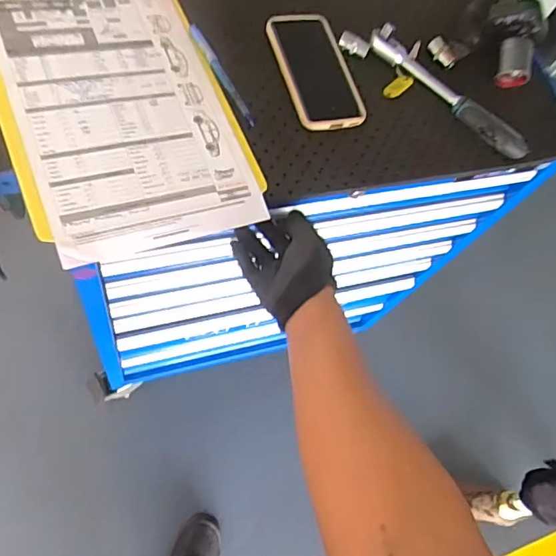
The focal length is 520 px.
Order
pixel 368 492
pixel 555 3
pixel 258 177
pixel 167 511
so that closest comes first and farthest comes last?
pixel 368 492 → pixel 258 177 → pixel 167 511 → pixel 555 3

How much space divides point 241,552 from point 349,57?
1.15m

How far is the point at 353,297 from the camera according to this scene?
1.22 metres

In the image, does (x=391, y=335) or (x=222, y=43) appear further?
(x=391, y=335)

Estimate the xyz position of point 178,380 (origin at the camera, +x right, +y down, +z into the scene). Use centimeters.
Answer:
(-26.6, 27.3, 137.6)

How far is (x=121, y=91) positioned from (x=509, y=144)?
471mm

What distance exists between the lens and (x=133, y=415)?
1361 mm

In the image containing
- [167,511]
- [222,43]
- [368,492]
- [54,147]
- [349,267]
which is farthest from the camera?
[167,511]

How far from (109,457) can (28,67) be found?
42.82 inches

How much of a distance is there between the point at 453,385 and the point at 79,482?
1157 mm

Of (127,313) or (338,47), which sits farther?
(127,313)

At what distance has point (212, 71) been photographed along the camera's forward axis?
0.60m

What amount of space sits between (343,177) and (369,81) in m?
0.15

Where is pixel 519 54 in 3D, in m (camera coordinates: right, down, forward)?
(0.323, -0.299, 0.690)

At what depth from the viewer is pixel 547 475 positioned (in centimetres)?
115.6

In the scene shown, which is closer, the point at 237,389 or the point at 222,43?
the point at 222,43

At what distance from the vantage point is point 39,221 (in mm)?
467

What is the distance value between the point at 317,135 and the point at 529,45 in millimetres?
330

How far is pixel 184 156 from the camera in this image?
54.2 cm

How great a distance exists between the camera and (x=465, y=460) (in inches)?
65.39

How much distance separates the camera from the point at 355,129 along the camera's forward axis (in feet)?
2.05

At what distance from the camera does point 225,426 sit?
4.418ft

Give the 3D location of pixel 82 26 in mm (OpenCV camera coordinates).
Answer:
(-219, -282, 577)
